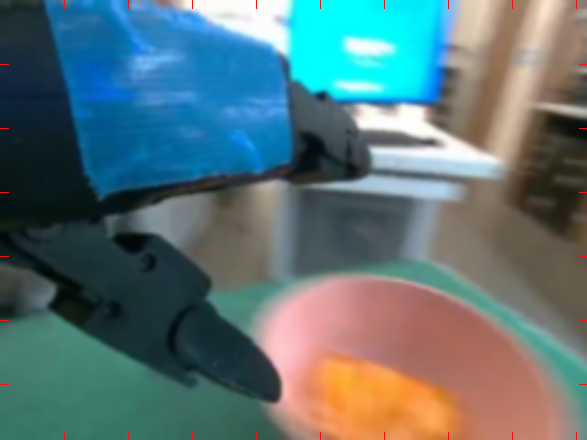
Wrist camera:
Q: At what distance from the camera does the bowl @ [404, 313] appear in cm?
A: 33.5 centimetres
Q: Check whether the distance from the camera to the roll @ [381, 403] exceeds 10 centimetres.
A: yep
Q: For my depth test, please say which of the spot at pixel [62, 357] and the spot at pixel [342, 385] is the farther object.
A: the spot at pixel [62, 357]
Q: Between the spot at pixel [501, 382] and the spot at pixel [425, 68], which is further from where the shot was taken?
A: the spot at pixel [425, 68]
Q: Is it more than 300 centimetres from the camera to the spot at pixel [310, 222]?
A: nope
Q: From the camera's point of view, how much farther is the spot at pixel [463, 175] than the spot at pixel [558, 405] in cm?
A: 89.3 centimetres
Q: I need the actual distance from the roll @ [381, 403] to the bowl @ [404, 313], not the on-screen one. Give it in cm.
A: 10.9 centimetres
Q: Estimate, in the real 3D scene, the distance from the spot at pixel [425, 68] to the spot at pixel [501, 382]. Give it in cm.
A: 126.0 centimetres
